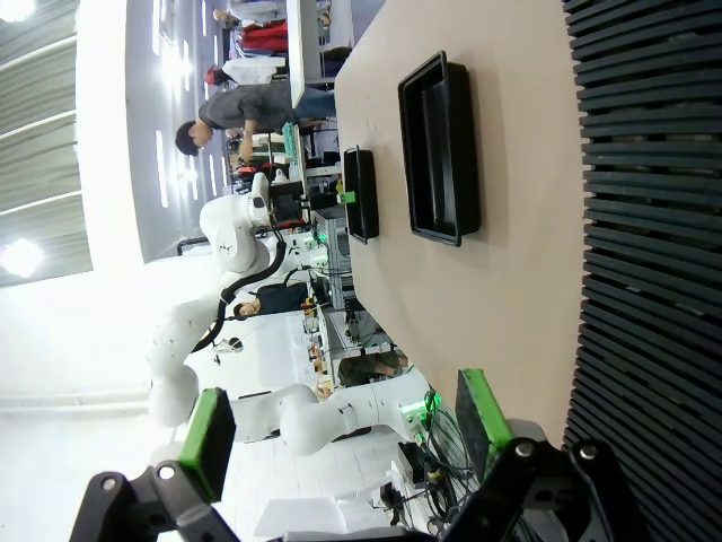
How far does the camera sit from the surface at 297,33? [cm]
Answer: The depth is 173.6 centimetres.
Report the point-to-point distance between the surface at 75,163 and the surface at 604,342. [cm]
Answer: 499.5 centimetres
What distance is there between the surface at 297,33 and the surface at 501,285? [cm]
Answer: 189.2 centimetres
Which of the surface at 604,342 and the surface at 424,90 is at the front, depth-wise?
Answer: The surface at 604,342, I think.
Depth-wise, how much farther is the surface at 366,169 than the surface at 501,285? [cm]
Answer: About 38.5 centimetres further away.
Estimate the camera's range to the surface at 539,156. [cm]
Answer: Its depth is about 27.9 centimetres.
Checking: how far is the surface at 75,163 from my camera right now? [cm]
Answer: About 362.4 centimetres.
